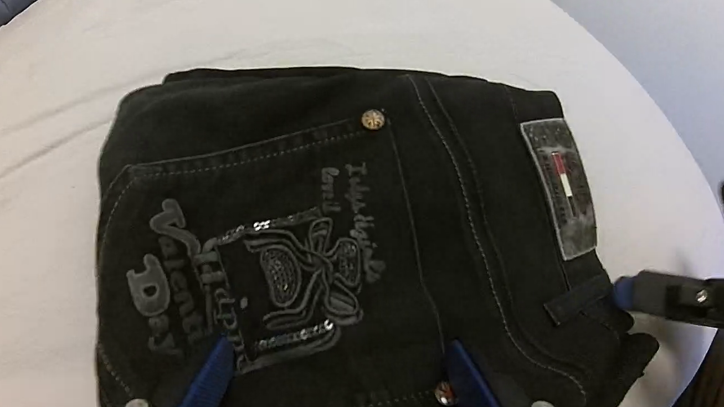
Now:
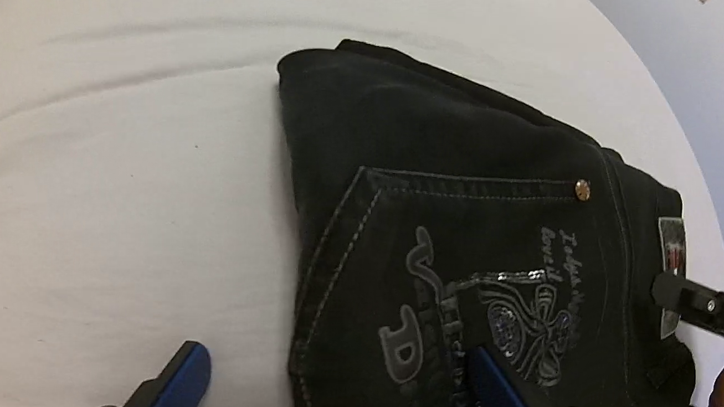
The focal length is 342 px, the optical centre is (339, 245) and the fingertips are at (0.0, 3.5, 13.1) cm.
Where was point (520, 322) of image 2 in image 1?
[294, 259]
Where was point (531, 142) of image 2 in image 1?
[304, 97]
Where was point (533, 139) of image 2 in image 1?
[308, 93]
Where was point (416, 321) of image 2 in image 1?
[160, 267]
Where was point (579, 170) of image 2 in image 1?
[373, 103]
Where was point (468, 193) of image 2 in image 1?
[226, 163]
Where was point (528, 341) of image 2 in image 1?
[305, 277]
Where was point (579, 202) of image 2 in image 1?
[371, 133]
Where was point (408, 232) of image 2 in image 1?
[159, 205]
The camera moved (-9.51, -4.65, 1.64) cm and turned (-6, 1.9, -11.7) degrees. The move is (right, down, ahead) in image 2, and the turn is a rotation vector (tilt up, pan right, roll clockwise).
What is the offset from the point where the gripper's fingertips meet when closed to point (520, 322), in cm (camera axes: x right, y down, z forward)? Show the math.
Same point in image 1: (294, 259)
Lens distortion: too large to triangulate
Depth ≈ 11.9 cm
Right of the camera ≈ 7.2 cm
Down from the camera ≈ 3.0 cm
From the fingertips = (right, down, depth) - fingertips = (7.2, 3.0, 11.9) - (0.0, 3.5, 13.1) = (7.2, -0.5, -1.2) cm
Would closing now pinch that exact spot? no
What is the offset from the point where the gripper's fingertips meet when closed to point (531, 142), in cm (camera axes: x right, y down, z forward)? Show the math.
Same point in image 1: (304, 97)
Lens distortion: too large to triangulate
Depth ≈ 14.2 cm
Right of the camera ≈ 9.4 cm
Down from the camera ≈ -5.0 cm
From the fingertips = (right, down, depth) - fingertips = (9.4, -5.0, 14.2) - (0.0, 3.5, 13.1) = (9.4, -8.5, 1.1) cm
Would closing now pinch that exact spot? no
